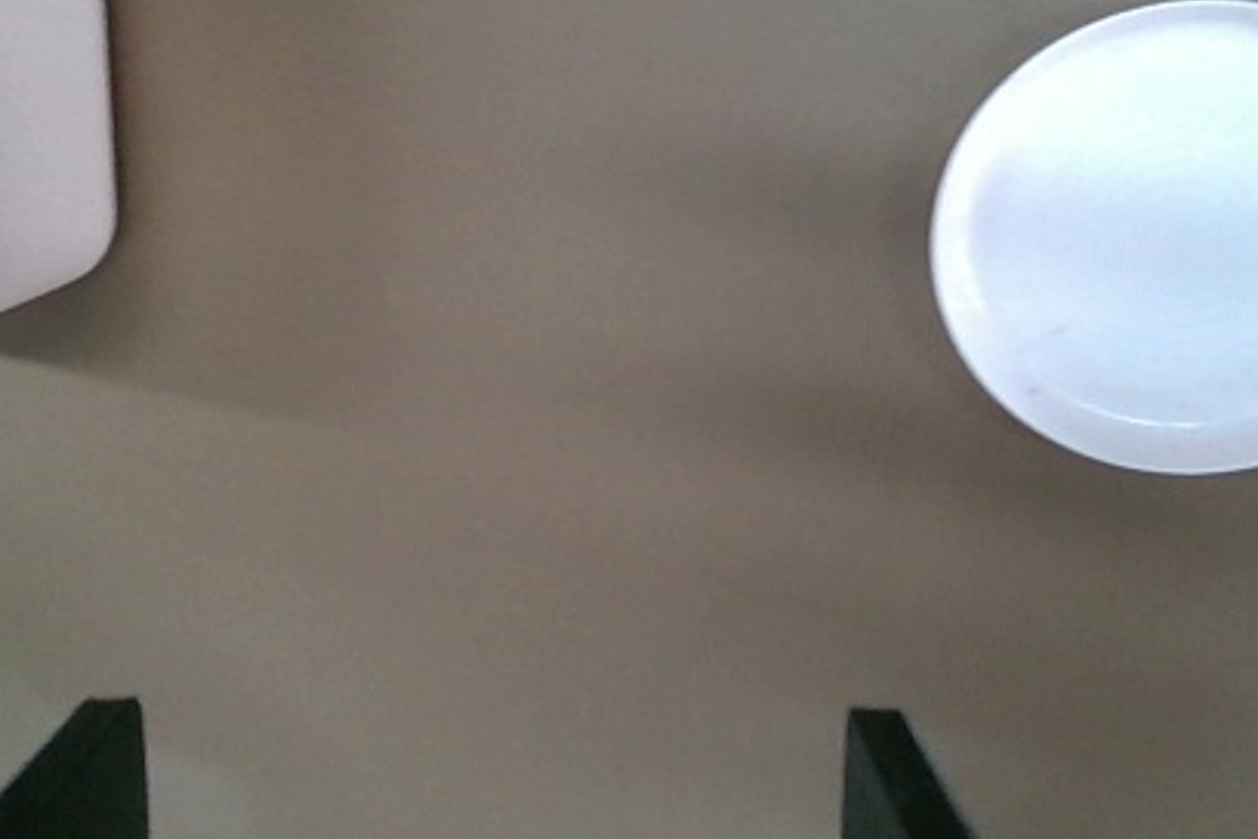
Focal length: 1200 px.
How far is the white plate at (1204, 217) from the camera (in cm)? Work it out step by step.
True size ~ 18.3 cm
Opposite edges: (1202, 1), (1202, 470)
Apparent size = 470 - 1 = 469 px
Depth = focal length * true size / apparent size = 1200 * 18.3 / 469 = 46.8 cm
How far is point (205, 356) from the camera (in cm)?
65.8
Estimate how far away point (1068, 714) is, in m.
0.53
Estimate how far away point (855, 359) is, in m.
0.53
